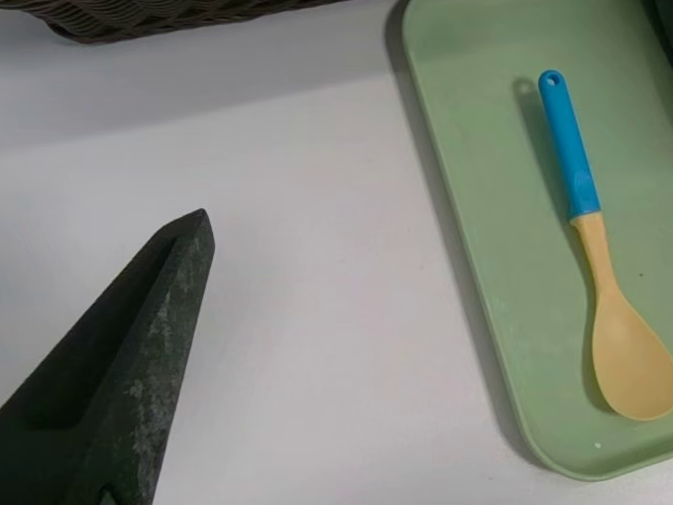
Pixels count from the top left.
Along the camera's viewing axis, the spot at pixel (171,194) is 32.1 centimeters out.
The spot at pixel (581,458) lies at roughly 29.1 centimeters from the camera.
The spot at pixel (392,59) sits 34.2 centimeters from the camera.
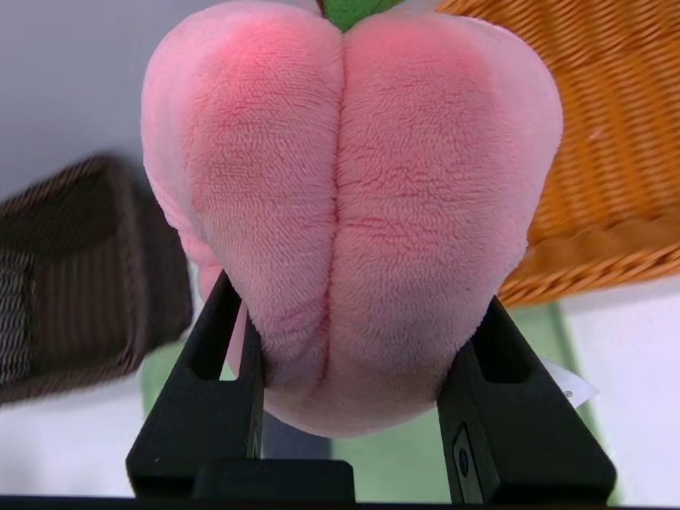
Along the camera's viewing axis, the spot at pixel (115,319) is 48.6 centimeters out.
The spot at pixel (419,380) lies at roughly 8.9 centimeters from the camera.
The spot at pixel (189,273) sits 45.6 centimeters from the camera.
